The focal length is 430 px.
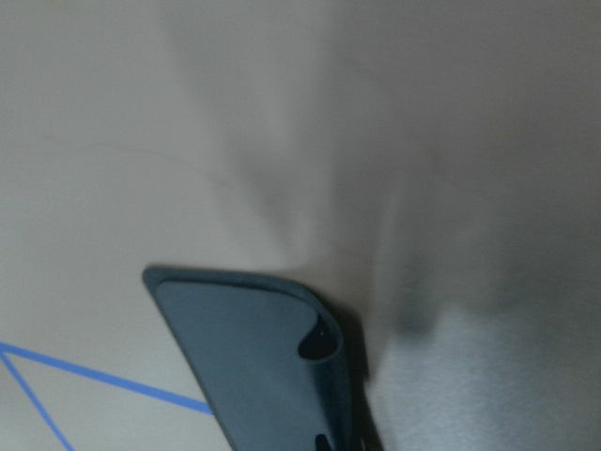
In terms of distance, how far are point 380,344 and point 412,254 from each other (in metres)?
0.039

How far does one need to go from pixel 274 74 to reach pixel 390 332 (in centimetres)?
8.2

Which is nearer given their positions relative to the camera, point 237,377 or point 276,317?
point 276,317

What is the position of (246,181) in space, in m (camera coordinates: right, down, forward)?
(-0.015, -0.012, 0.120)

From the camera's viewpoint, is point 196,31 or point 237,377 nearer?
point 196,31

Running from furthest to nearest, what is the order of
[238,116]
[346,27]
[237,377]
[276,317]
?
[237,377]
[276,317]
[238,116]
[346,27]

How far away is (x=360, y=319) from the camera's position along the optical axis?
0.135m

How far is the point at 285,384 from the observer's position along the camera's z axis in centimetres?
16.5

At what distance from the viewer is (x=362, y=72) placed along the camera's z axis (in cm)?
9.1

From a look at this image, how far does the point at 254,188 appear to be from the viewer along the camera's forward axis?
121 millimetres

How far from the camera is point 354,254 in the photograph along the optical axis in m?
0.121

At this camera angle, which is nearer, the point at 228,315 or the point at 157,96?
the point at 157,96

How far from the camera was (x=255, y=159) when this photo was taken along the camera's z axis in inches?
4.51

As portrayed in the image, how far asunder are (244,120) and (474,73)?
0.178 feet

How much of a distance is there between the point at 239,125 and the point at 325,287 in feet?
0.180

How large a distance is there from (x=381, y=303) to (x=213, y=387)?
103 millimetres

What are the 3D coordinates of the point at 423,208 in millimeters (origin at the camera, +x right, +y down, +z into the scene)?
(30, -4, 105)

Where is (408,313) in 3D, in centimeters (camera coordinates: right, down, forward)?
(3.1, 2.6, 12.5)

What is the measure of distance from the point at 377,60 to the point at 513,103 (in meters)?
0.028

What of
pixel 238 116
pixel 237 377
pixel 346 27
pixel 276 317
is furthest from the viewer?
pixel 237 377

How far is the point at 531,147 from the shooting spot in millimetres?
89

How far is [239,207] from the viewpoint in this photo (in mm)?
127

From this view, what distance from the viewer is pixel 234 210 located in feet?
0.421
